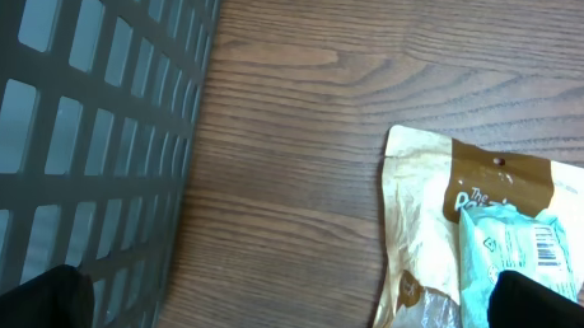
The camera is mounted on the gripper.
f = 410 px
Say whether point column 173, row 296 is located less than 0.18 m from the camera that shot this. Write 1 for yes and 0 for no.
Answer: 0
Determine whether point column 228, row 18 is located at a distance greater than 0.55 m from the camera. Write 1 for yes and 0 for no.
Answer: 0
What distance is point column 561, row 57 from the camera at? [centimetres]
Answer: I'd estimate 29.4 cm.
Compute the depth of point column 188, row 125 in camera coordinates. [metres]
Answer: Around 0.284 m.
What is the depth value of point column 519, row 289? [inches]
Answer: The depth is 3.4 in.
